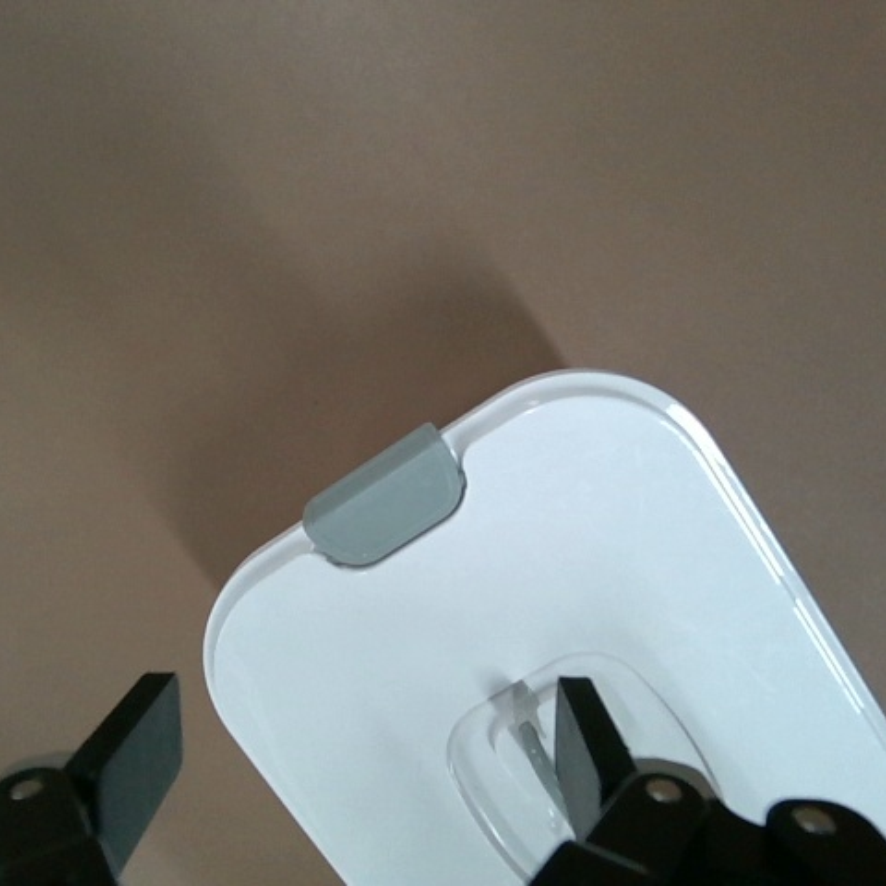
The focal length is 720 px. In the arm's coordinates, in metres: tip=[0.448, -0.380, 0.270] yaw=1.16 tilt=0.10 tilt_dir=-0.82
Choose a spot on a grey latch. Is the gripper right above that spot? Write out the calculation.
Grey latch: at (408, 488)
Spot straight below the gripper: (397, 555)
Offset right in the image ≈ 0.005 m
Offset up in the image ≈ 0.028 m
Image right, in the arm's axes = (cos(yaw), sin(yaw)) = (cos(1.16), sin(1.16)) = (0.399, 0.917)
Image up, in the arm's axes = (-sin(yaw), cos(yaw)) = (-0.917, 0.399)
Move = offset right × image right + offset up × image up = 0.005 × (0.399, 0.917) + 0.028 × (-0.917, 0.399) = (-0.024, 0.016) m
New position = tip + move = (0.448, -0.380) + (-0.024, 0.016) = (0.424, -0.364) m
Length of the move = √((-0.024)² + 0.016²) = 0.029 m
Lined up (within 0.02 m)? 0.029 ≥ 0.02, so no
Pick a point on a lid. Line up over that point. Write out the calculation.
Lid: at (604, 552)
Spot straight below the gripper: (397, 555)
Offset right in the image ≈ 0.081 m
Offset up in the image ≈ 0.000 m
Image right, in the arm's axes = (cos(yaw), sin(yaw)) = (cos(1.16), sin(1.16)) = (0.399, 0.917)
Image up, in the arm's axes = (-sin(yaw), cos(yaw)) = (-0.917, 0.399)
Move = offset right × image right + offset up × image up = 0.081 × (0.399, 0.917) + 0.000 × (-0.917, 0.399) = (0.032, 0.074) m
New position = tip + move = (0.448, -0.380) + (0.032, 0.074) = (0.480, -0.306) m
Length of the move = √(0.032² + 0.074²) = 0.081 m
Lined up before the move (within 0.02 m)? 0.081 ≥ 0.02, so no
